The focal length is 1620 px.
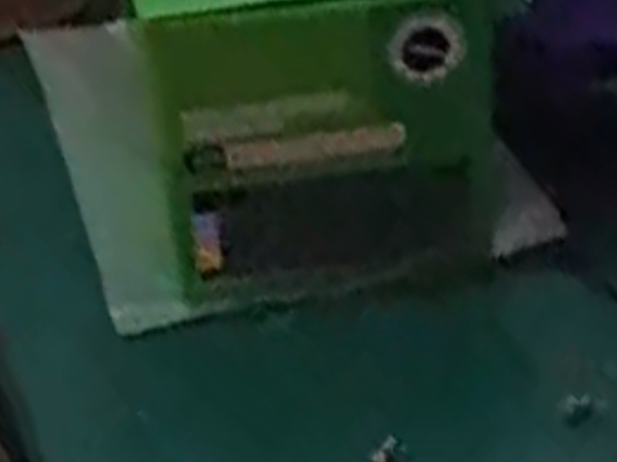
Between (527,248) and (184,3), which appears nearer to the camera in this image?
(184,3)

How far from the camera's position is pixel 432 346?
0.529 metres

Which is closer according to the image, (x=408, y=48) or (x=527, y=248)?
(x=408, y=48)

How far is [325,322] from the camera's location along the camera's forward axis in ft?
1.718

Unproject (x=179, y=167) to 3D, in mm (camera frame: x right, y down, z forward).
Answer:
(-38, -18, 482)

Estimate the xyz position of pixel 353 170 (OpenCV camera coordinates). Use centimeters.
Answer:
(1.4, -1.9, 50.1)

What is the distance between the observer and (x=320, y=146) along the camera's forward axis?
1.613 feet

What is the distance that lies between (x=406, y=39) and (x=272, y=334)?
4.21 inches

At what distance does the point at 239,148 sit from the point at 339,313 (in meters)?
0.072

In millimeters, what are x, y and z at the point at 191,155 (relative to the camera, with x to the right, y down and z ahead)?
(-34, -22, 478)

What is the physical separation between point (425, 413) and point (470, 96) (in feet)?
0.346

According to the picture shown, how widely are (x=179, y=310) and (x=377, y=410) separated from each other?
76mm

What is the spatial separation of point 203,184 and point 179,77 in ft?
0.111

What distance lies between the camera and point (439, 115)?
495 millimetres

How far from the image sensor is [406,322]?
20.81 inches

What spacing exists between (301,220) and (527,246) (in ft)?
0.259

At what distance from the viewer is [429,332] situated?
529 mm

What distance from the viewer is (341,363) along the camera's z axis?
0.527 m

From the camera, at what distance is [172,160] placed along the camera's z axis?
1.584 feet

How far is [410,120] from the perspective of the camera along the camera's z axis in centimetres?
49.3
